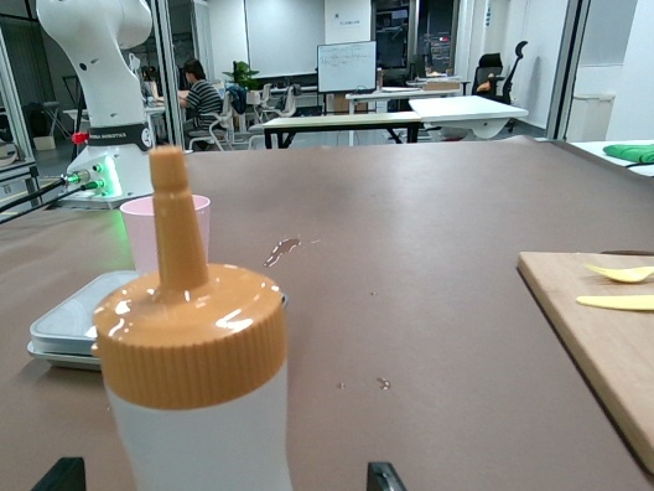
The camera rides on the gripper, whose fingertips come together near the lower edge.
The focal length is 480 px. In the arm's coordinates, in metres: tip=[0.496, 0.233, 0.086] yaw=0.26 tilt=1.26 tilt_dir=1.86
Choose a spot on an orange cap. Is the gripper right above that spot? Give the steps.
Orange cap: at (191, 337)
Spot straight below the gripper: (230, 470)
Offset right in the image ≈ 0.000 m
Offset up in the image ≈ -0.030 m (as if seen from straight overhead; perspective puts the point's pixel above the landing spot)
Image right, in the arm's axes = (cos(yaw), sin(yaw)) = (cos(0.26), sin(0.26)) = (0.966, 0.257)
Image up, in the arm's axes = (-sin(yaw), cos(yaw)) = (-0.257, 0.966)
Move = offset right * image right + offset up * image up = 0.000 * (0.966, 0.257) + (-0.030) * (-0.257, 0.966) = (0.008, -0.029) m
New position = tip + move = (0.496, 0.233) + (0.008, -0.029) = (0.504, 0.204) m
Distance to move = sqrt(0.008^2 + (-0.029)^2) = 0.030 m
Lined up (within 0.02 m)? 0.030 >= 0.02, so no
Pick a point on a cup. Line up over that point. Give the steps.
Cup: at (139, 210)
Spot straight below the gripper: (230, 470)
Offset right in the image ≈ -0.092 m
Offset up in the image ≈ 0.285 m
Image right, in the arm's axes = (cos(yaw), sin(yaw)) = (cos(0.26), sin(0.26)) = (0.966, 0.257)
Image up, in the arm's axes = (-sin(yaw), cos(yaw)) = (-0.257, 0.966)
Move = offset right * image right + offset up * image up = -0.092 * (0.966, 0.257) + 0.285 * (-0.257, 0.966) = (-0.162, 0.252) m
New position = tip + move = (0.496, 0.233) + (-0.162, 0.252) = (0.334, 0.485) m
Distance to move = sqrt((-0.162)^2 + 0.252^2) = 0.300 m
Lined up already (within 0.02 m)? 0.300 >= 0.02, so no
